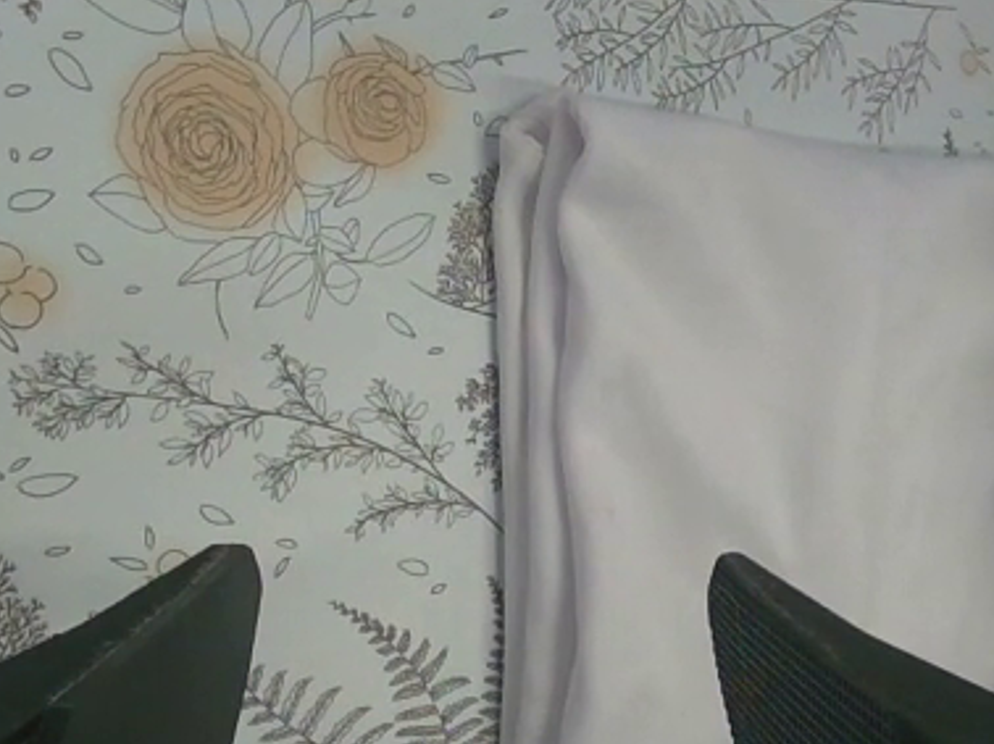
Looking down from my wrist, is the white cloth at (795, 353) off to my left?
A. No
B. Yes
A

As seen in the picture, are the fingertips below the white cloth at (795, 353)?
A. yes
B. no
A

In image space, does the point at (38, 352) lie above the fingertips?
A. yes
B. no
A

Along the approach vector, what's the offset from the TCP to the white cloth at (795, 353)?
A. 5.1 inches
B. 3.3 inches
A

